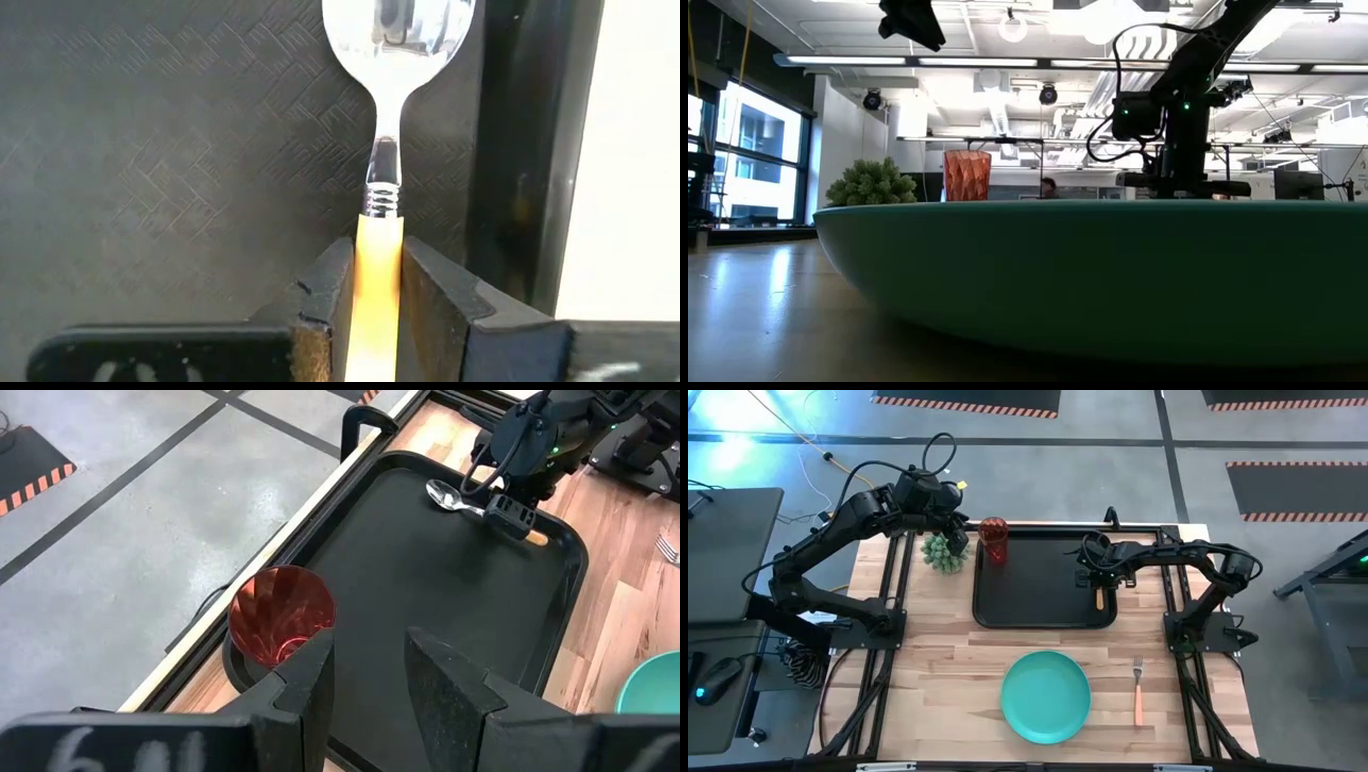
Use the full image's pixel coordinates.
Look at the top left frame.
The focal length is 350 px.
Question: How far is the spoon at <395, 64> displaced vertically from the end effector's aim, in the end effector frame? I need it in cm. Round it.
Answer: up 6 cm

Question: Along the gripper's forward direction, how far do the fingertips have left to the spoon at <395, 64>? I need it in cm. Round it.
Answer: 1 cm

